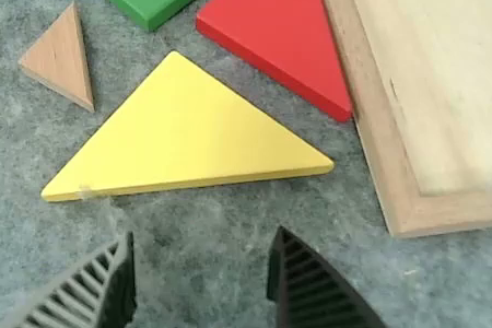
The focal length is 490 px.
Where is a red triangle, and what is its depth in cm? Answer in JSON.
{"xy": [281, 18], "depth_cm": 17.7}
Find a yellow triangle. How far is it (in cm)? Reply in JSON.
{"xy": [183, 137], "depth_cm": 16.3}
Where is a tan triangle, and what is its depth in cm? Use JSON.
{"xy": [62, 59], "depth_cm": 17.9}
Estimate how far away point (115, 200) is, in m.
0.160
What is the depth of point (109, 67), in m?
0.179
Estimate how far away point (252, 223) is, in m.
0.156
